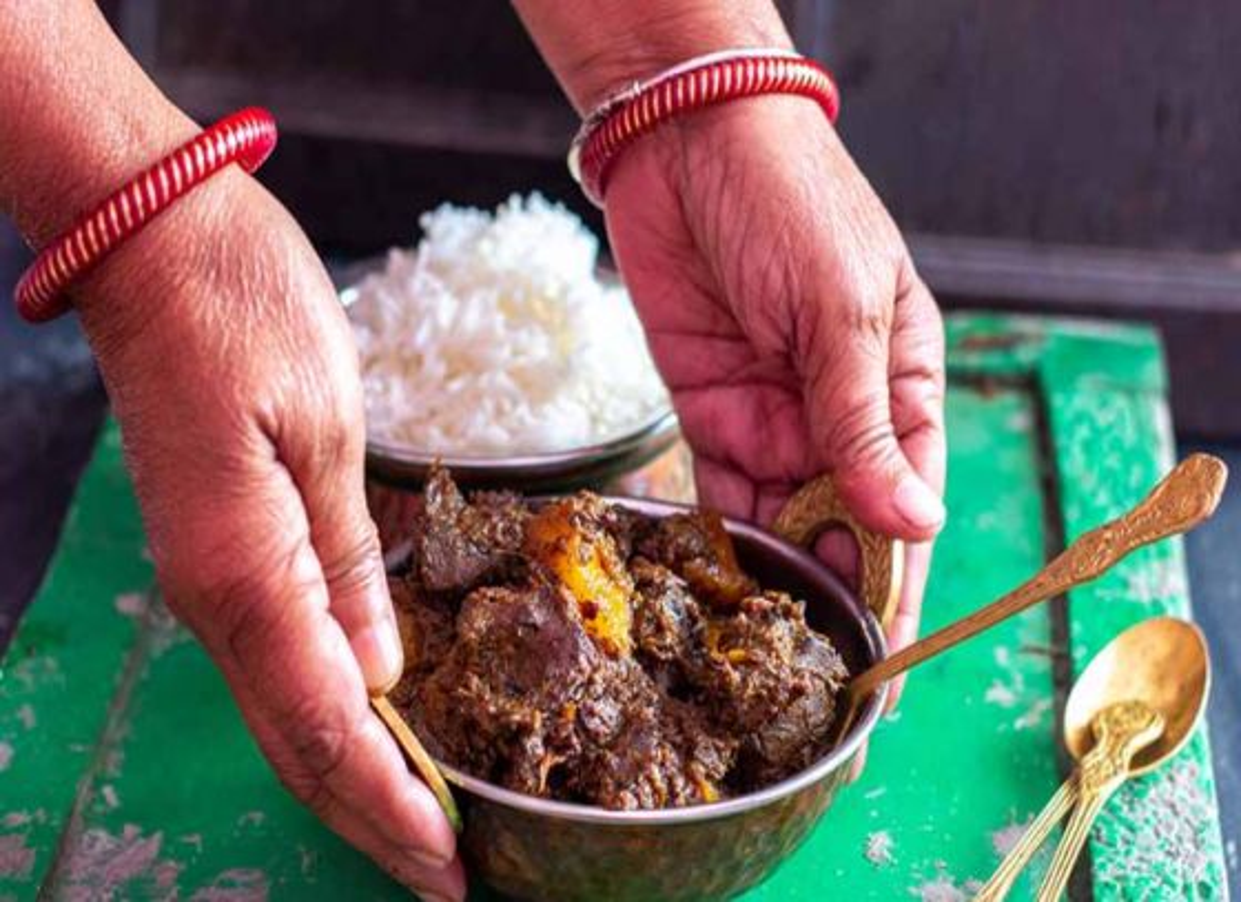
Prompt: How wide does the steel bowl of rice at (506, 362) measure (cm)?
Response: 12.5 cm

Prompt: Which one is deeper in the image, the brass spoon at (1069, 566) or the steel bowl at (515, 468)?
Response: the steel bowl

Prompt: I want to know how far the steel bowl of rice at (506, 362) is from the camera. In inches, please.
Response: 33.1 in

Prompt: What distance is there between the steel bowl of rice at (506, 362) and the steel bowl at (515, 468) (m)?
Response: 0.062 m

